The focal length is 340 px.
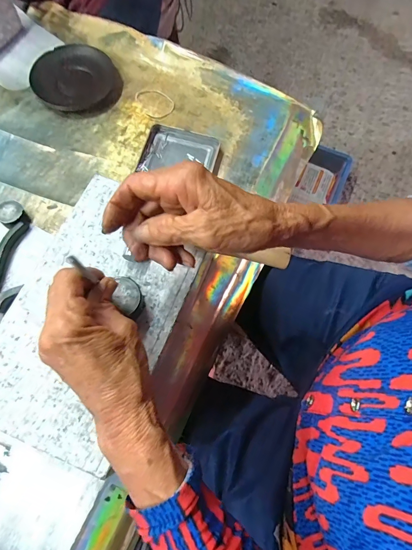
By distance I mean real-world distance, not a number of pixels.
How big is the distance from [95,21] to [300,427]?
25.67 inches

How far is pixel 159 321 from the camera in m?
0.306

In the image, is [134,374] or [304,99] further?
[304,99]

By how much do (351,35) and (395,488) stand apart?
172.0cm

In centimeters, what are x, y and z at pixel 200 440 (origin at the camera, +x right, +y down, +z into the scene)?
(-0.7, 18.8, 39.2)

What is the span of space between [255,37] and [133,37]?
1133 millimetres

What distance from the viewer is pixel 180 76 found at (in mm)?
516

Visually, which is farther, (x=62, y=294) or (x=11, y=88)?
(x=11, y=88)

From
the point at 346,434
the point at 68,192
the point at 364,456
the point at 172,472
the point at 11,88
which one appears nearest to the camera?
the point at 172,472

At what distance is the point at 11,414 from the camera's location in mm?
274

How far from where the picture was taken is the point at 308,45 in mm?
1402

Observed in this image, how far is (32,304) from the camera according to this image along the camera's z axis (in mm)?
307

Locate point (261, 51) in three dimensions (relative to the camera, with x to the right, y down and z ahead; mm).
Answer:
(226, -915, 1408)

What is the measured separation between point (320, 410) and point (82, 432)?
0.214 meters

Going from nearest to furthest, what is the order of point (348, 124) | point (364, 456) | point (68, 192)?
point (364, 456) → point (68, 192) → point (348, 124)

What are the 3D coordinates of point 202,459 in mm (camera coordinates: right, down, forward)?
(-3, 201, 376)

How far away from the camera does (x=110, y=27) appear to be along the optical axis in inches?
21.42

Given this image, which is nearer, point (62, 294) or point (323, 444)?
point (62, 294)

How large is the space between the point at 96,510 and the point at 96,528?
1.6 cm

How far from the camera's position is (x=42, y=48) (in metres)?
0.533

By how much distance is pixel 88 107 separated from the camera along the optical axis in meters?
0.493

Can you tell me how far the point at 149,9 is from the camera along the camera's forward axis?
70.9 centimetres

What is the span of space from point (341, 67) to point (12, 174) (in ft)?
4.373
